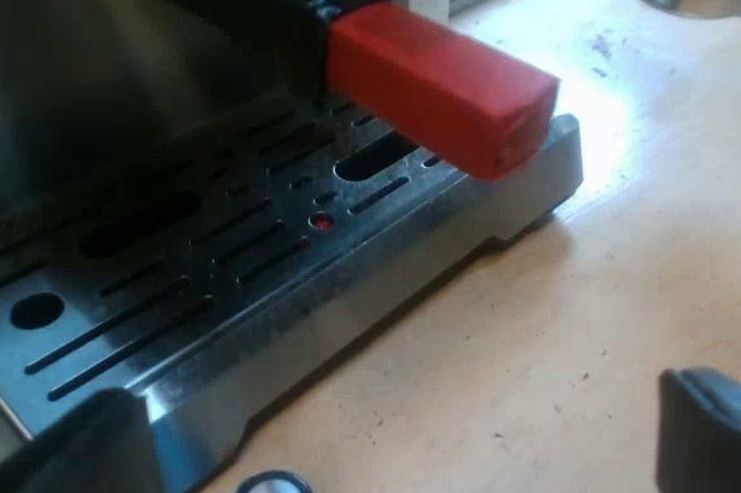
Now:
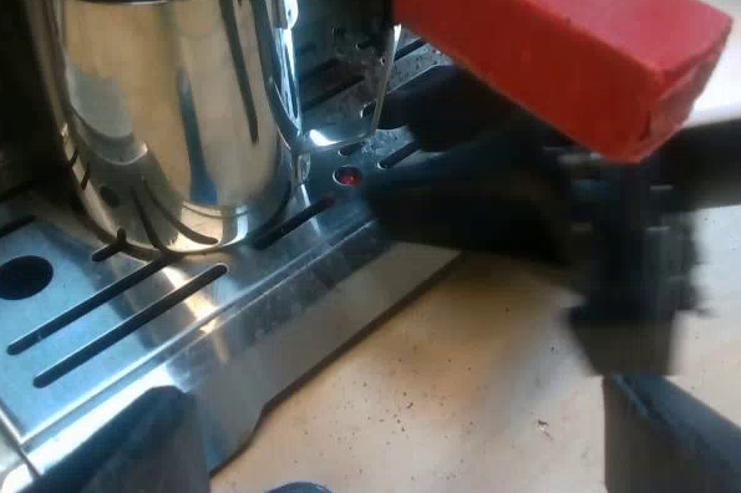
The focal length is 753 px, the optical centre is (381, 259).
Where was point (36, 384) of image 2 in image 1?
[50, 398]
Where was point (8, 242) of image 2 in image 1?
[25, 282]
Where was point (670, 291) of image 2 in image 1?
moved
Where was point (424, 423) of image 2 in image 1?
[392, 438]
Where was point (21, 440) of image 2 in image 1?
hidden
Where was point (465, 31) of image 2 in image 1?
[375, 94]
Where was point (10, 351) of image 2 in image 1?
[27, 372]
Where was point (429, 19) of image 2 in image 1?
[351, 85]
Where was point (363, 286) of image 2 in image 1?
[334, 316]
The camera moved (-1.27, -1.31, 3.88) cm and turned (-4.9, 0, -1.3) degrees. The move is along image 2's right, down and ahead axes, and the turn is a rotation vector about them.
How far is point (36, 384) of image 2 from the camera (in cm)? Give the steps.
Same point in image 1: (50, 398)
Lens distortion: small
Without the rotation = (50, 398) rotated by (4.9, 0, 1.3) degrees = (52, 325)
Disparity in y = 325 - 384 = -59 px
Pixels from centre = 325 - 259 = 66 px
Depth = (focal length * move down - pixels from centre * move ahead) / disparity = (753 * (-1.31) - 66 * 3.88) / (-59) = (-986.43 - 256.08) / (-59) = -1242.51 / (-59) = 21.1 cm
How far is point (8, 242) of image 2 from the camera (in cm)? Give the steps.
Same point in image 1: (25, 282)
Lens distortion: small
Without the rotation = (25, 282) rotated by (4.9, 0, 1.3) degrees = (25, 209)
Disparity in y = 209 - 242 = -33 px
Pixels from centre = 209 - 259 = -50 px
Depth = (focal length * move down - pixels from centre * move ahead) / disparity = (753 * (-1.31) - (-50) * 3.88) / (-33) = (-986.43 - (-194)) / (-33) = -792.43 / (-33) = 24.0 cm
